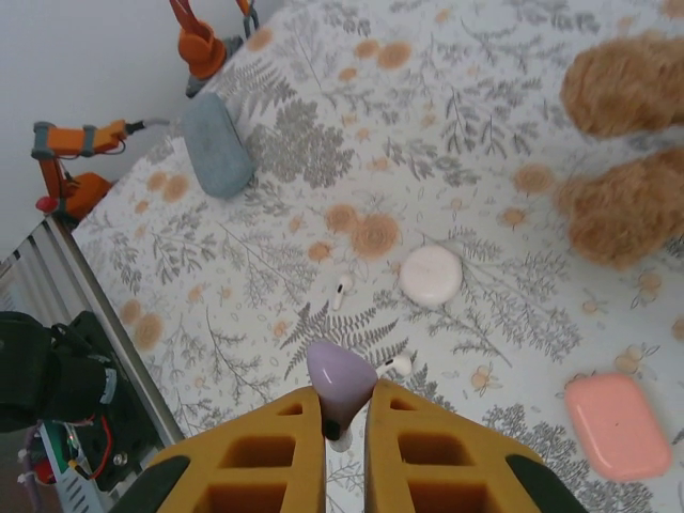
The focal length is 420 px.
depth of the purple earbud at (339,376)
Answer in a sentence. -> In camera coordinates, the purple earbud at (339,376) has a depth of 8.5 centimeters.
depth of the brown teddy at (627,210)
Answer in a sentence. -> In camera coordinates, the brown teddy at (627,210) has a depth of 25.1 centimeters.
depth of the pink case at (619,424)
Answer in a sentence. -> In camera coordinates, the pink case at (619,424) has a depth of 25.0 centimeters.
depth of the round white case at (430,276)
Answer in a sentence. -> In camera coordinates, the round white case at (430,276) has a depth of 33.2 centimeters.
